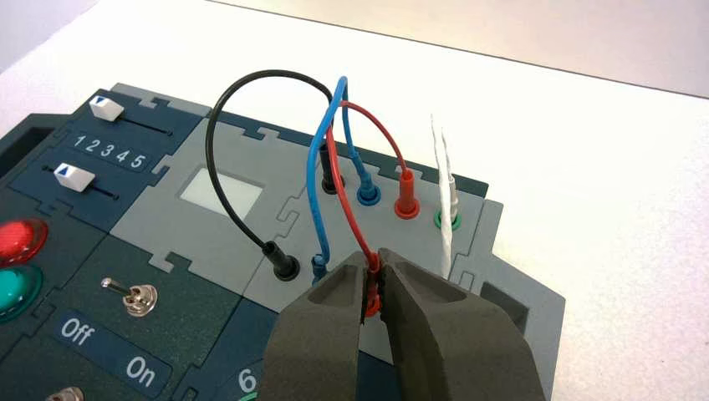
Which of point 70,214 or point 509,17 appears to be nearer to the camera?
point 70,214

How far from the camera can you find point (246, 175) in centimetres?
23.1

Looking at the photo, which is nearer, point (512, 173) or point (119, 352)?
point (119, 352)

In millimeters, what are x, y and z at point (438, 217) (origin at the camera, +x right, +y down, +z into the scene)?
(50, 9, 199)

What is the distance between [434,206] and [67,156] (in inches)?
10.40

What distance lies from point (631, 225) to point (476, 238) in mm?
156

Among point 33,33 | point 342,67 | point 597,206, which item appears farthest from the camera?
point 33,33

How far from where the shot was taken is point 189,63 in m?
0.404

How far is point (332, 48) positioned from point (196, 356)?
1.085 ft

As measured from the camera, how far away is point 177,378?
0.556 ft

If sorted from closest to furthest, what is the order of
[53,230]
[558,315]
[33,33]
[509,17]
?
[558,315]
[53,230]
[509,17]
[33,33]

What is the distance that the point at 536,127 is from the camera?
12.24 inches

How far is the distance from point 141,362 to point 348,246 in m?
0.119

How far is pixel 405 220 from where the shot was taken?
0.661 ft

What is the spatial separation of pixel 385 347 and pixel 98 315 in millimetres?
155

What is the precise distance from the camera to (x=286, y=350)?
70 mm

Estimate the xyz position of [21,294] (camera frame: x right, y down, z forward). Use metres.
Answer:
(-0.184, 0.052, 0.198)

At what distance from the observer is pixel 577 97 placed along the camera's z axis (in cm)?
32.3

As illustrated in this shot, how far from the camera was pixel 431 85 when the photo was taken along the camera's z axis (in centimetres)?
34.6

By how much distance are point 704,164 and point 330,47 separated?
35.0cm

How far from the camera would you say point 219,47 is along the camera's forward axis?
413 mm

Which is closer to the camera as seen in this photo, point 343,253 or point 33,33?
point 343,253

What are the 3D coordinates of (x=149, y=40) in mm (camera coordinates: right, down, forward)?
(-249, -203, 441)
